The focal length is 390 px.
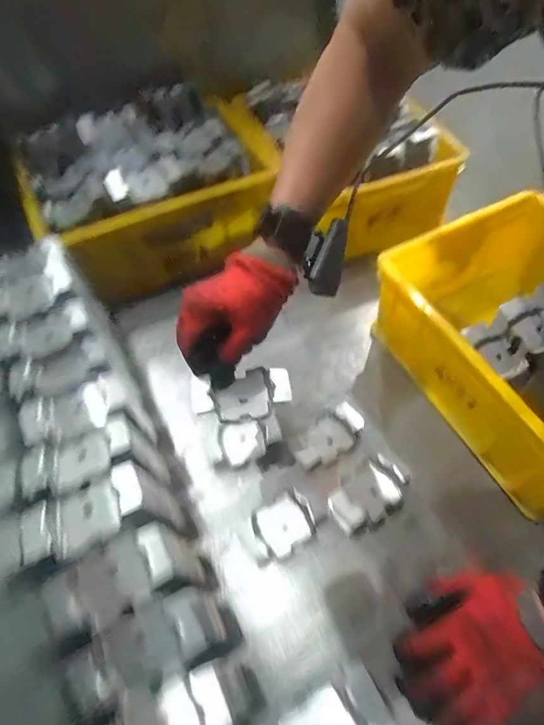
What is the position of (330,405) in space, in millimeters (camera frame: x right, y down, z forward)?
(82, 60, 514)

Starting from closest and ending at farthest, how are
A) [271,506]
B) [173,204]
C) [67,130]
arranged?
[271,506] < [173,204] < [67,130]

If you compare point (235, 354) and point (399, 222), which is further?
point (399, 222)

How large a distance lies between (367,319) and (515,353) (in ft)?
0.670

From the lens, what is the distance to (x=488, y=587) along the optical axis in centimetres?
33.9

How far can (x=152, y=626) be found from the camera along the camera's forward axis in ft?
0.956

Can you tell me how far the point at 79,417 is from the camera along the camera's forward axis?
412mm

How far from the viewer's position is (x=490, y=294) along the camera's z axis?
1.857 ft

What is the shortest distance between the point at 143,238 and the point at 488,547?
578mm

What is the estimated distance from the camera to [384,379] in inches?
19.85

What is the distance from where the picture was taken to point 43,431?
0.390 metres

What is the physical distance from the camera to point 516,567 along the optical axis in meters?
0.345

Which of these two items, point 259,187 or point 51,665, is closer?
point 51,665

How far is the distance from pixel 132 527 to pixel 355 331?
15.18 inches

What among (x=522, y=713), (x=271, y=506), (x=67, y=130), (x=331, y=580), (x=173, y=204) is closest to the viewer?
(x=522, y=713)

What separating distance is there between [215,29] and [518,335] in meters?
0.684

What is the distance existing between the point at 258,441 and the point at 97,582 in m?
0.210

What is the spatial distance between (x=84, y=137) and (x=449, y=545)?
74.1 cm

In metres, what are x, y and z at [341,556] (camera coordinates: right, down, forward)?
(0.075, 0.208, 0.396)

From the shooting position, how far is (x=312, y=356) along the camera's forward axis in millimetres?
548

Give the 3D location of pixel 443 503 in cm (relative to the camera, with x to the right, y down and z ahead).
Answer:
(19.6, 16.1, 41.2)

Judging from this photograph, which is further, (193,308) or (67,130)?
(67,130)

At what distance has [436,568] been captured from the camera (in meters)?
0.369
